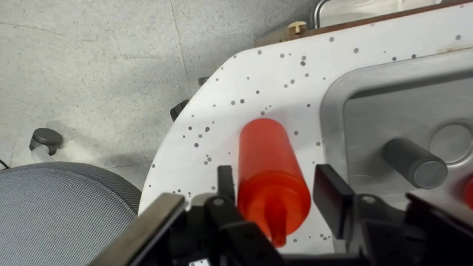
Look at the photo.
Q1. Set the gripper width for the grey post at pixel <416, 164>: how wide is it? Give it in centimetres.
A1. 2.9 cm

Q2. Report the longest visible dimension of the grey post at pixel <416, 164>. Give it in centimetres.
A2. 5.9 cm

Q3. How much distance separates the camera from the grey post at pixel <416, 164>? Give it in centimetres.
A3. 23.8 cm

